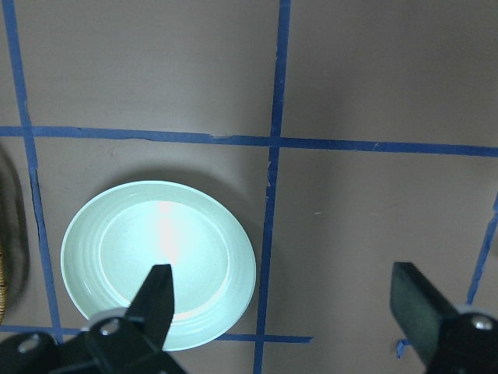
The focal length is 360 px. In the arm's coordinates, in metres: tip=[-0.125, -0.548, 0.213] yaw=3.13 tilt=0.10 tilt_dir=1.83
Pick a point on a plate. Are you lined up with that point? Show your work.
Plate: at (138, 225)
Where the gripper would land: (265, 161)
Offset right in the image ≈ -0.131 m
Offset up in the image ≈ -0.064 m
Image right, in the arm's axes = (cos(yaw), sin(yaw)) = (cos(3.13), sin(3.13)) = (-1.000, 0.012)
Image up, in the arm's axes = (-sin(yaw), cos(yaw)) = (-0.012, -1.000)
Move = offset right × image right + offset up × image up = -0.131 × (-1.000, 0.012) + (-0.064) × (-0.012, -1.000) = (0.132, 0.062) m
Goal = tip + move = (-0.125, -0.548) + (0.132, 0.062) = (0.007, -0.486) m
Length of the move = √(0.132² + 0.062²) = 0.146 m
Lined up (within 0.02 m)? 0.146 ≥ 0.02, so no
